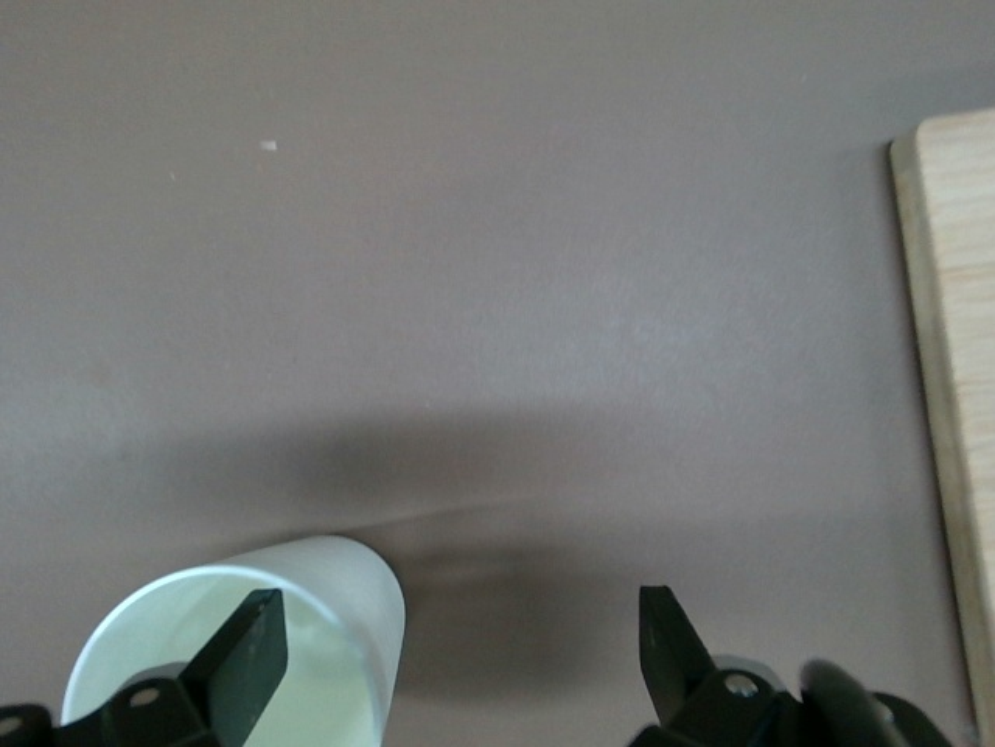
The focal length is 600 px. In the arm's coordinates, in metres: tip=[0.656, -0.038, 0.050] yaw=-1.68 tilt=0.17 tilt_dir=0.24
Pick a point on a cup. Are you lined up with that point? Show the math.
Cup: at (330, 660)
Going straight down, the gripper lands at: (478, 546)
Offset right in the image ≈ -0.053 m
Offset up in the image ≈ -0.039 m
Image right, in the arm's axes = (cos(yaw), sin(yaw)) = (cos(-1.68), sin(-1.68)) = (-0.109, -0.994)
Image up, in the arm's axes = (-sin(yaw), cos(yaw)) = (0.994, -0.109)
Move = offset right × image right + offset up × image up = -0.053 × (-0.109, -0.994) + (-0.039) × (0.994, -0.109) = (-0.033, 0.057) m
New position = tip + move = (0.656, -0.038) + (-0.033, 0.057) = (0.623, 0.019) m
Distance to move = √((-0.033)² + 0.057²) = 0.066 m
Lined up (within 0.02 m)? 0.066 ≥ 0.02, so no
